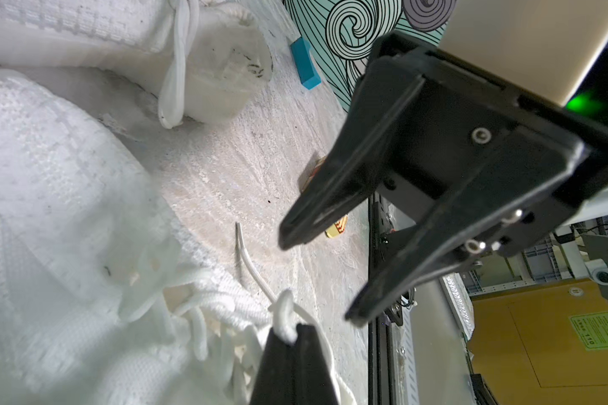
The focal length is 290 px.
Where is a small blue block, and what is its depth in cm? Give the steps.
Position in the image: (310, 76)
Edge pixels: (298, 39), (313, 87)
Size in pixels = sqrt((313 - 298)^2 + (87 - 39)^2) = 50 px
Physical size ≈ 8.1 cm
Distance from the camera = focal length * physical size / size in pixels = 290 * 8.1 / 50 = 47.0 cm
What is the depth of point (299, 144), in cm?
37.4
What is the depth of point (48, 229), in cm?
10.1
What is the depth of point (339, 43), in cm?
62.3
